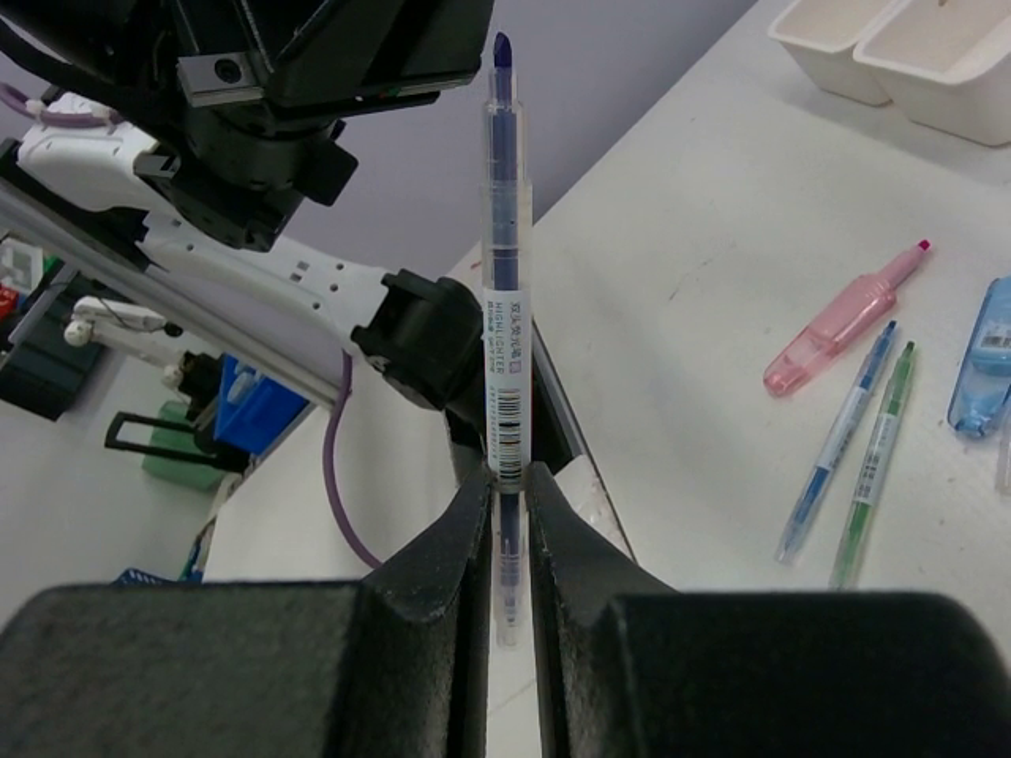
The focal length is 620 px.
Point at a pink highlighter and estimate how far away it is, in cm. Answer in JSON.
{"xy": [869, 299], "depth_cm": 34.2}
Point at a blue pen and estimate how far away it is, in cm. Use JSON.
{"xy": [858, 398], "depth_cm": 32.2}
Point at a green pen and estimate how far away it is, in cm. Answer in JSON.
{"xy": [893, 403], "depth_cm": 30.9}
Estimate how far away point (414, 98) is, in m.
0.173
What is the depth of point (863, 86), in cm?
41.1
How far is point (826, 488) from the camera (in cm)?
31.8
